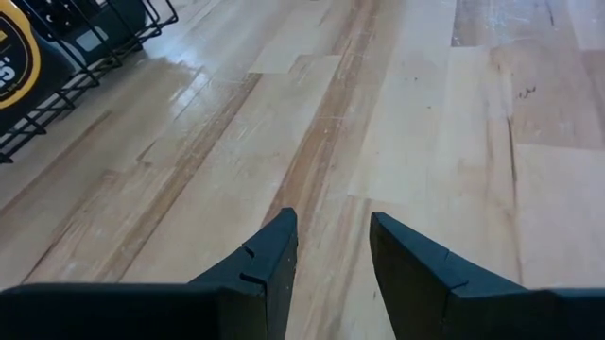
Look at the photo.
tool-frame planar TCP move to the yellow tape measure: left by 178 millimeters, up by 62 millimeters
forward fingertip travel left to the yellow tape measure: 95 millimeters
